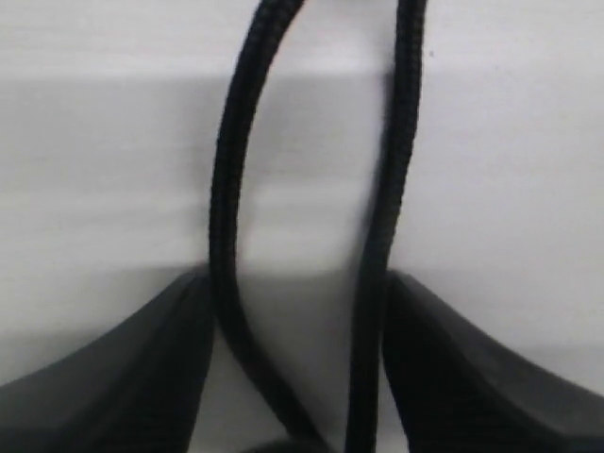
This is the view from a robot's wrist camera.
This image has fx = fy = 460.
Prompt: Compute the norm of the vector from the point at <92, 251> to the point at <487, 360>. Report lengths in inches. Just the number.
Response: 3.8

Prompt: Depth estimate for the point at <463, 248>, please. Report lengths in inches. Just the number.
Response: 4.8

Prompt: In this picture, how far from the camera is the point at <523, 324>? Report lengths in inches. Just the number.
Response: 5.0

Prompt: What is the true 3D distance from the point at <463, 248> to the point at <367, 155>? Report lengths in inches. Just the number.
Response: 1.4

Prompt: depth from camera for the point at <92, 251>
Report lengths in inches. Just the number.
Response: 4.8

Prompt: Please tell me the depth of the point at <487, 360> as seen from the camera. Report lengths in inches. Just the number.
Response: 3.0

Prompt: Could you estimate how far the point at <378, 399> is from the camera? Report lengths in inches. Just the number.
Response: 5.0

Prompt: The point at <367, 155> is how far from the camera? Report lengths in inches. Just the number.
Response: 4.7

